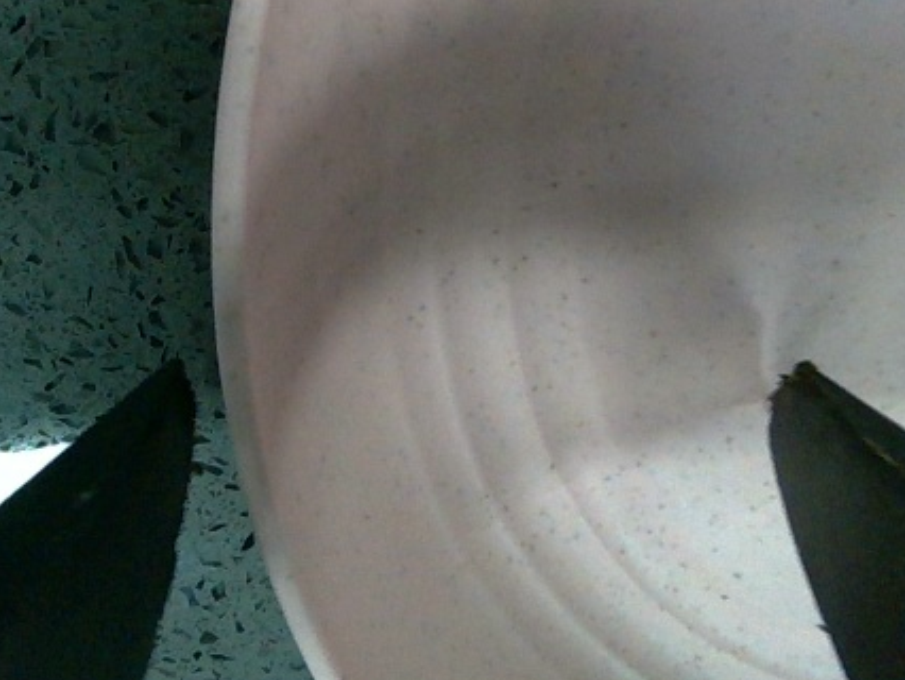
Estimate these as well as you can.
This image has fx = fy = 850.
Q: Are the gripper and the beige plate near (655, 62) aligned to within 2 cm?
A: no
